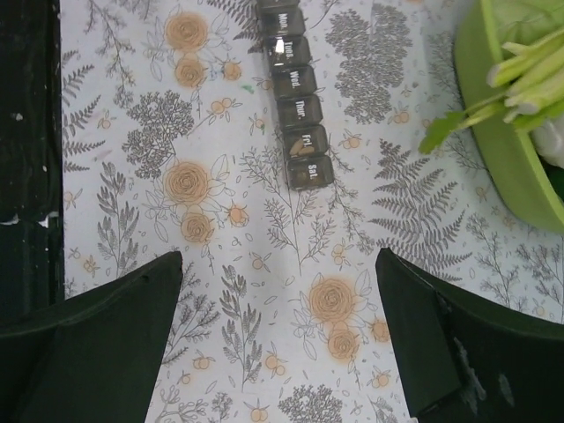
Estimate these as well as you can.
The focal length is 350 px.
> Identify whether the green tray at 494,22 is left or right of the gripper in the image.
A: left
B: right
B
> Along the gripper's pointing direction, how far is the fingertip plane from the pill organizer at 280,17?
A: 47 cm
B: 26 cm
B
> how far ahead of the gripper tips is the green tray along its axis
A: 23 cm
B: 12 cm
A
